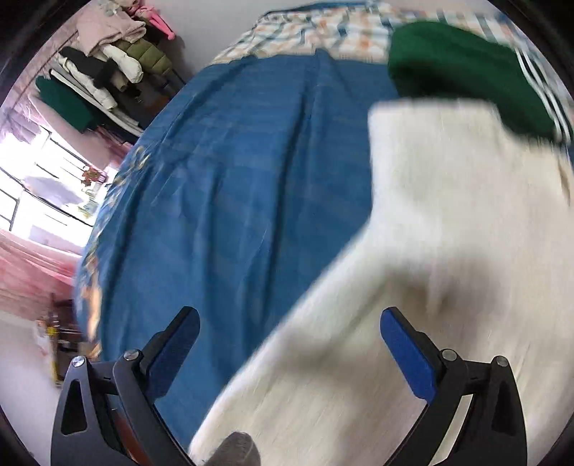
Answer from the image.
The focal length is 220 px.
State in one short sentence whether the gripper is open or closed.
The gripper is open.

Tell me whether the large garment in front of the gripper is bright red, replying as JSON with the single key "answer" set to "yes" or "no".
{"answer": "no"}

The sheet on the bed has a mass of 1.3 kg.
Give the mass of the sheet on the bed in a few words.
1.3 kg

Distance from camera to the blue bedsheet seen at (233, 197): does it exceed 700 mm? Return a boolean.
False

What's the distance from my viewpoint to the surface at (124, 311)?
286 mm from the camera.

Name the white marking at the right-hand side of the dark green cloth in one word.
Stripes

